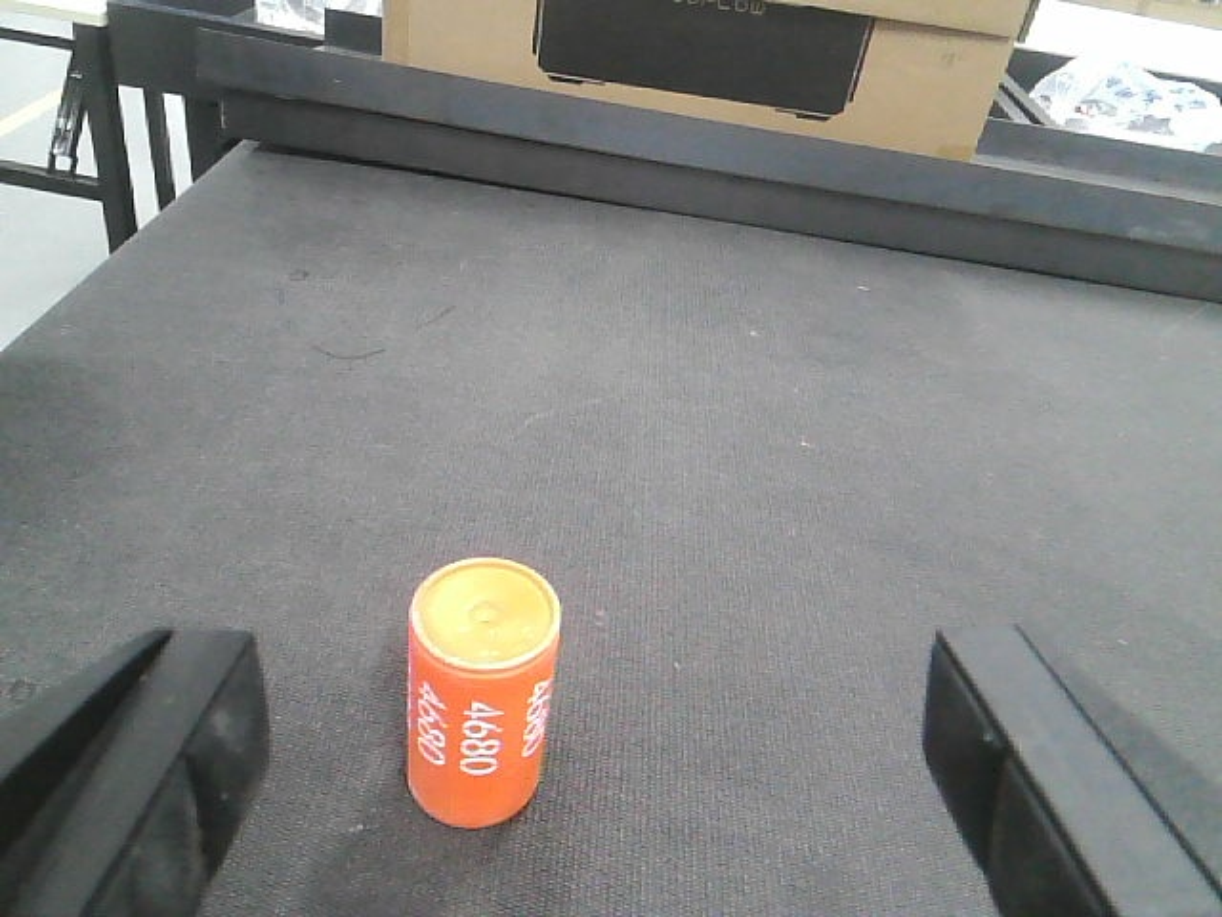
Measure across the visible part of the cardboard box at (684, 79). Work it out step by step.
Actual size ~ 39.7 cm
Edges: (482, 79), (999, 79)
Apparent size = 999 - 482 = 517 px
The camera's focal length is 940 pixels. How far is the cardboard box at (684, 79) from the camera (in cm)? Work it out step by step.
Distance from the camera = focal length * actual size / apparent size = 940 * 39.7 / 517 = 72.2 cm
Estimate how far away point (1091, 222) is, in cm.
74.3
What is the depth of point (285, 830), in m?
0.301
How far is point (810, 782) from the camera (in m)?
0.345
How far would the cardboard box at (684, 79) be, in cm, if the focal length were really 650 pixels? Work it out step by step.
Distance from the camera = focal length * actual size / apparent size = 650 * 39.7 / 517 = 49.9 cm
